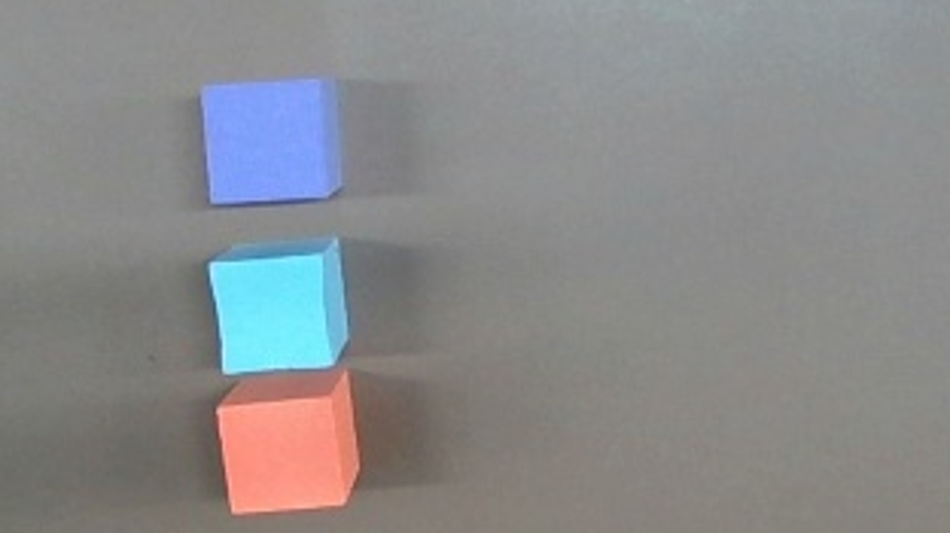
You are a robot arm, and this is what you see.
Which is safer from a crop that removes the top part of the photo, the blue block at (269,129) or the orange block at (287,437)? the orange block
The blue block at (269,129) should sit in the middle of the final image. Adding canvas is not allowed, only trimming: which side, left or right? right
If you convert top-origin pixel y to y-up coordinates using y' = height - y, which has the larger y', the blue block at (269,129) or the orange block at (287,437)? the blue block
